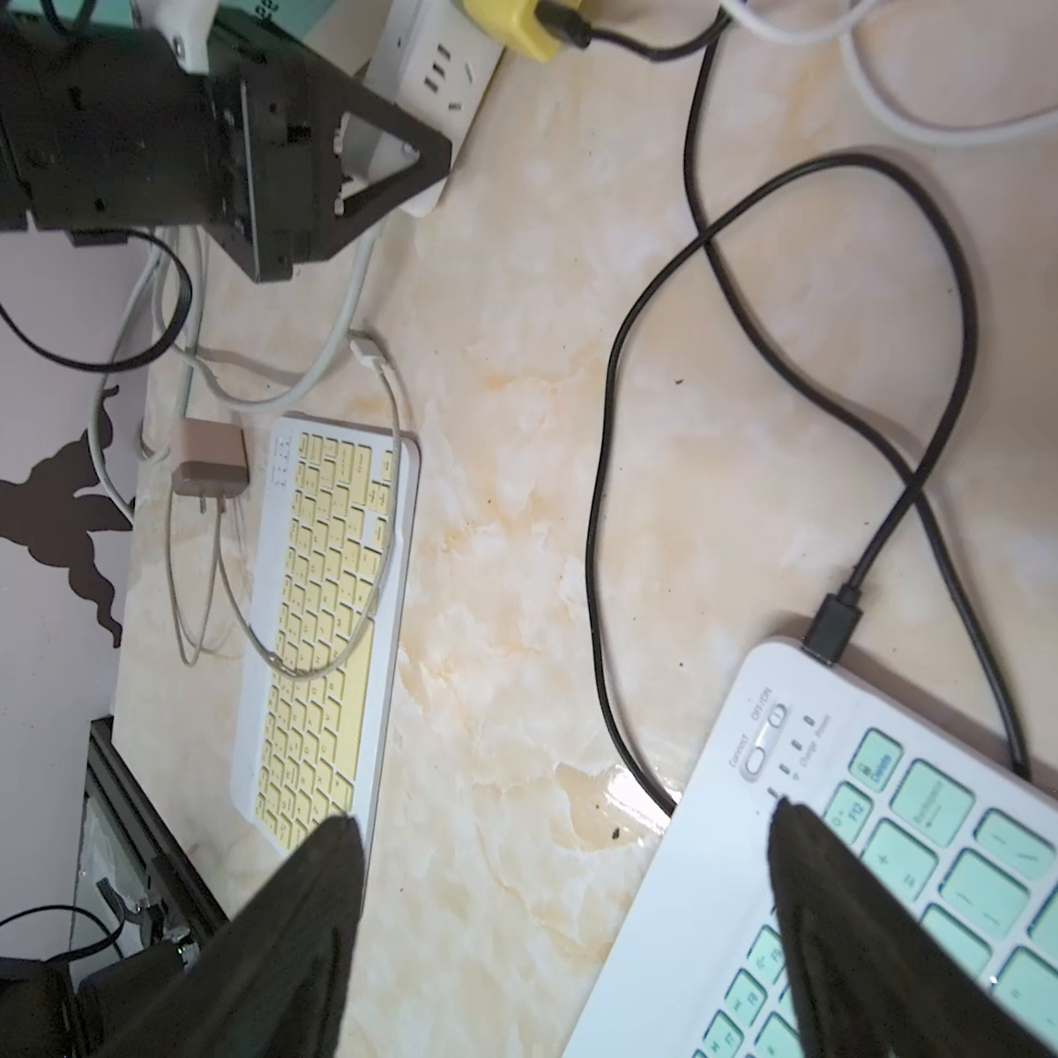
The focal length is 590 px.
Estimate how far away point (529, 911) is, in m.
0.246
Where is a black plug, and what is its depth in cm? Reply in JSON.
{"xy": [834, 627], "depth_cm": 16.9}
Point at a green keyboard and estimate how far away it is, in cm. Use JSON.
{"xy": [1017, 869], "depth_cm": 14.3}
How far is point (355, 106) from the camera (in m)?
0.224
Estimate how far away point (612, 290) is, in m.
0.233
